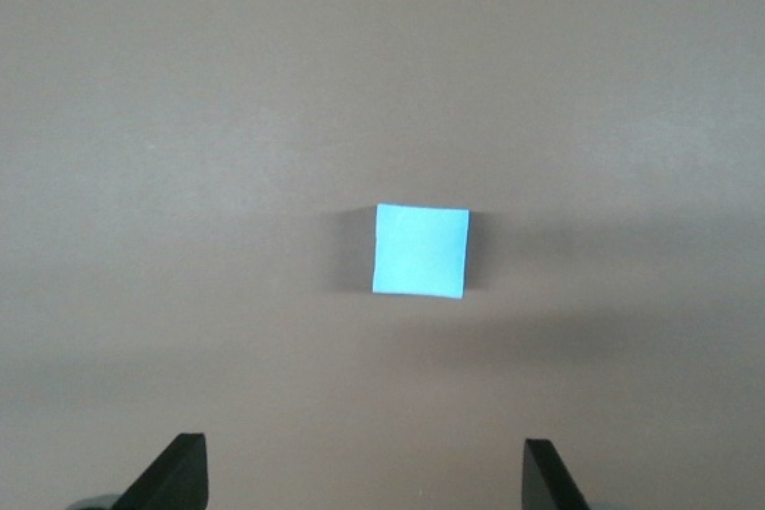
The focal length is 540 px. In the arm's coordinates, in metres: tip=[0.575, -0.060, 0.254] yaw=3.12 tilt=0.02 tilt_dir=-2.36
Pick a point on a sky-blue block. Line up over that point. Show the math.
Sky-blue block: at (420, 240)
Spot straight below the gripper: (382, 320)
Offset right in the picture ≈ 0.028 m
Offset up in the picture ≈ 0.065 m
Picture right, in the arm's axes = (cos(yaw), sin(yaw)) = (cos(3.12), sin(3.12)) = (-1.000, 0.022)
Picture up, in the arm's axes = (-sin(yaw), cos(yaw)) = (-0.022, -1.000)
Move = offset right × picture right + offset up × picture up = 0.028 × (-1.000, 0.022) + 0.065 × (-0.022, -1.000) = (-0.029, -0.064) m
New position = tip + move = (0.575, -0.060) + (-0.029, -0.064) = (0.546, -0.124) m
Distance to move = √((-0.029)² + (-0.064)²) = 0.070 m
Already lined up (within 0.02 m)? 0.070 ≥ 0.02, so no
